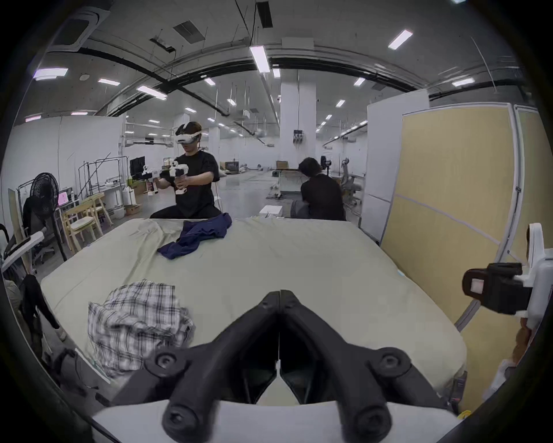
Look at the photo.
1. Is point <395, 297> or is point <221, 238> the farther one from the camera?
Point <221, 238> is deeper.
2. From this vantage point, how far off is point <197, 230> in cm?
About 87 cm.
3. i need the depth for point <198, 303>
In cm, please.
Approximately 45 cm.
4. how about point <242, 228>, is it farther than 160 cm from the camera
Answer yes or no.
no
